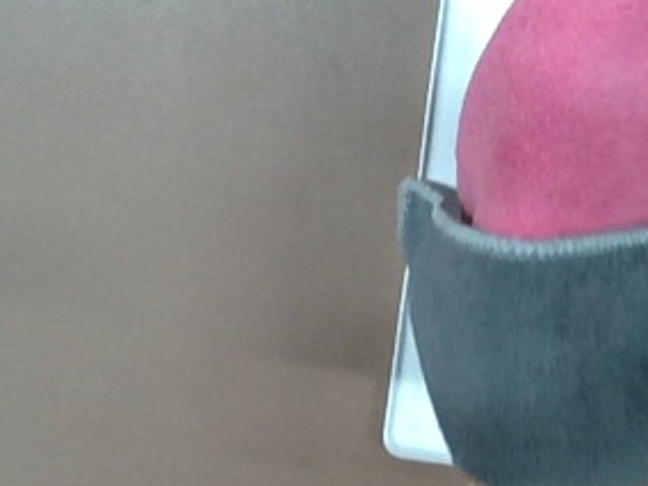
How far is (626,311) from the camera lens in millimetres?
261

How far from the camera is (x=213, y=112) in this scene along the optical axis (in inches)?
15.77

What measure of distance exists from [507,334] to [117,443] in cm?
24.6

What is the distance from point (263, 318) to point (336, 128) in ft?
0.31

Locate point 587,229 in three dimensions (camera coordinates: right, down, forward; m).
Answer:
(0.079, -0.004, 0.260)

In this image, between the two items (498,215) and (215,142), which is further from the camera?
(215,142)

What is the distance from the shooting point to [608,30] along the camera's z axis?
245 millimetres

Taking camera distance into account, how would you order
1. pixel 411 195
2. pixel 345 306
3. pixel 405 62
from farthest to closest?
1. pixel 345 306
2. pixel 405 62
3. pixel 411 195

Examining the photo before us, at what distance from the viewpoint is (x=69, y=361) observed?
0.43 m

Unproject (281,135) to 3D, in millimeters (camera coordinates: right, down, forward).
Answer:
(-18, -46, 398)

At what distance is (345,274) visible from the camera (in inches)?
16.06

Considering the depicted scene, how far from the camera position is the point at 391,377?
0.41 m

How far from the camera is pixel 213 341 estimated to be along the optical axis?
42.3 cm

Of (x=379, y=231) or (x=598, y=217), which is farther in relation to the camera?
(x=379, y=231)

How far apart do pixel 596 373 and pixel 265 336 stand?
0.19m

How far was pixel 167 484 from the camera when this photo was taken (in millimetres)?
442

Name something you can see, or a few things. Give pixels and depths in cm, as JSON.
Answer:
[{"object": "cloth", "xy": [582, 227], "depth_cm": 26.0}]

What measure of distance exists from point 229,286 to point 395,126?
0.11 meters
